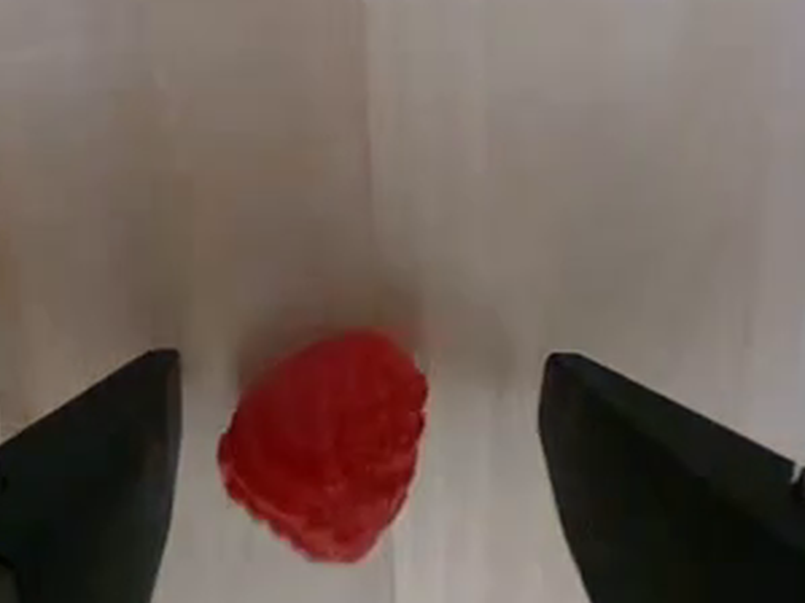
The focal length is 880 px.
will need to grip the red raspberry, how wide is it 2.0 cm
